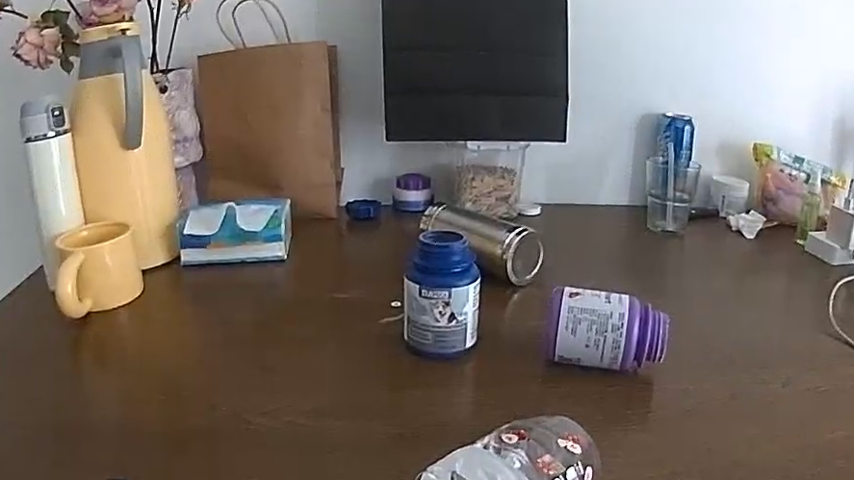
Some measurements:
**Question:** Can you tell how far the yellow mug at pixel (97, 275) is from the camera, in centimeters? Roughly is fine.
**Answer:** Roughly 57 centimeters from the viewpoint.

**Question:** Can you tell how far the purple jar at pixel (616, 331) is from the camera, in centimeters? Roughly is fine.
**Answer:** Roughly 44 centimeters from the viewpoint.

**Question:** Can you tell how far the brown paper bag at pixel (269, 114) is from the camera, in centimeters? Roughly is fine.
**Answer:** Roughly 82 centimeters from the viewpoint.

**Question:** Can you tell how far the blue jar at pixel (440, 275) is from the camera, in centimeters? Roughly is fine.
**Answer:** Roughly 47 centimeters from the viewpoint.

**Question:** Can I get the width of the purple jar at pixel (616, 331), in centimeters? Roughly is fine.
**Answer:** Probably around 6 centimeters.

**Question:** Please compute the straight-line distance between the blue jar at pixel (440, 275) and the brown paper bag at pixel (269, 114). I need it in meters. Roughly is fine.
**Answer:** They're about 0.49 meters apart.

